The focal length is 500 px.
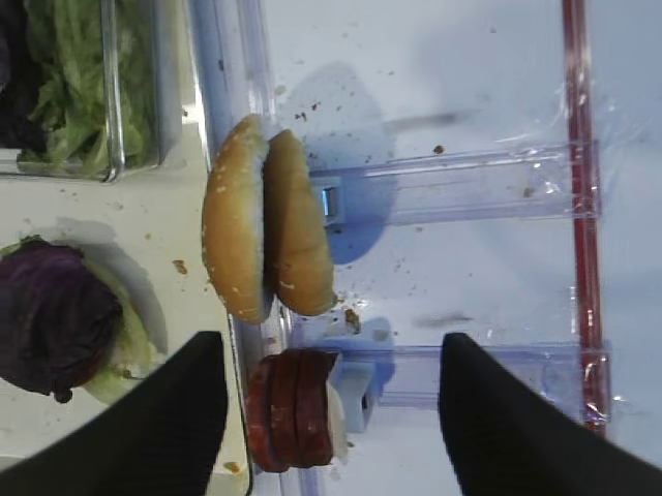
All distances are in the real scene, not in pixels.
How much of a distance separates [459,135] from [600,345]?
13.2 centimetres

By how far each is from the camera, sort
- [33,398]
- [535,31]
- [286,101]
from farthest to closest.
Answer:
1. [33,398]
2. [286,101]
3. [535,31]

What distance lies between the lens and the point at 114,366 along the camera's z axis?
31.6cm

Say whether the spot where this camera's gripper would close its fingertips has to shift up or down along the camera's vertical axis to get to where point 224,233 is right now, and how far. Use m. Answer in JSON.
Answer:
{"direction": "up", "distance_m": 0.033}

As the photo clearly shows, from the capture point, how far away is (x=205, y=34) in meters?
0.291

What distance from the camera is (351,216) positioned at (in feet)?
0.945

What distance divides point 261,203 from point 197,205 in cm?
12.8

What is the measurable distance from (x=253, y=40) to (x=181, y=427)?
242 millimetres

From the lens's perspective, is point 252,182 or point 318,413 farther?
point 318,413

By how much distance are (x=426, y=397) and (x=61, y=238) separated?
0.834 ft

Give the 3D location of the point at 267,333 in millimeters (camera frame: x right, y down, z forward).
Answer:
(-41, 62, 313)

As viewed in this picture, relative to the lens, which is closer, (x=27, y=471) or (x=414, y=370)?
(x=27, y=471)

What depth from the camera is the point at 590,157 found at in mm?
253

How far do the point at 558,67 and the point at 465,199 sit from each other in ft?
0.255

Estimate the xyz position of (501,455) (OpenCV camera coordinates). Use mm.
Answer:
(27, 35, 81)

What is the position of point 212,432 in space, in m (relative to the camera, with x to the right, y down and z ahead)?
(-0.026, 0.042, 0.107)

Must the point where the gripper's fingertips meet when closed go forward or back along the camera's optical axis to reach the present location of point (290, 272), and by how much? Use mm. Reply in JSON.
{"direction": "forward", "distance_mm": 91}

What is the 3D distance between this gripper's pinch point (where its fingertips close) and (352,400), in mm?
149

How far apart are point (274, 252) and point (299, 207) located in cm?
2.2

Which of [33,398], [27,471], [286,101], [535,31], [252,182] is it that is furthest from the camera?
[33,398]

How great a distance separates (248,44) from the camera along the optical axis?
0.286 metres

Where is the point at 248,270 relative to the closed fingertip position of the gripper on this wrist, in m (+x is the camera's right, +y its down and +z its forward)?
(-0.033, -0.018, 0.075)

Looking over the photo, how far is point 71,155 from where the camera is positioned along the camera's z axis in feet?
1.014

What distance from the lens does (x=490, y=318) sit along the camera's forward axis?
0.910 ft

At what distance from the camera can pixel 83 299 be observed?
300 millimetres

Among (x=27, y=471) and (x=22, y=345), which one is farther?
(x=22, y=345)

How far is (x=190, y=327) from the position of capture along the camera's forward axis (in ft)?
1.057
